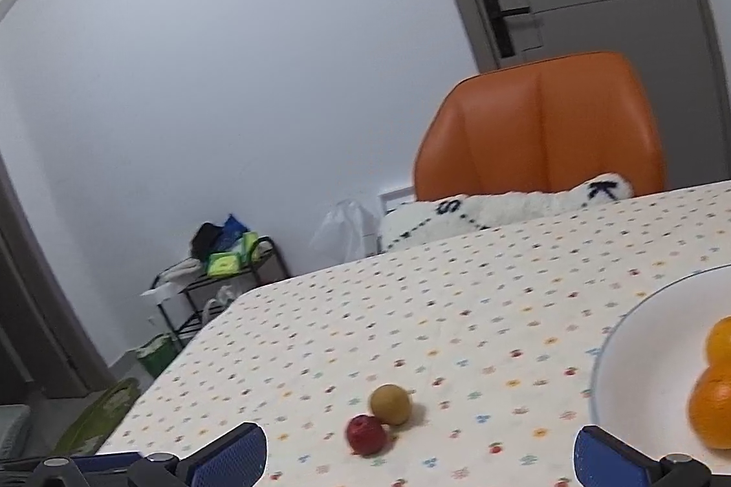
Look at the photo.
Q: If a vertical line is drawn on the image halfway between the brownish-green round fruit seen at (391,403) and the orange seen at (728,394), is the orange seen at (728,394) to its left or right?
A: right
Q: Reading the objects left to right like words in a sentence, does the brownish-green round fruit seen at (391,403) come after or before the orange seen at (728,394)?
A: before
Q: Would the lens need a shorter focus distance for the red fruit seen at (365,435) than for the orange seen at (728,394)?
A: no
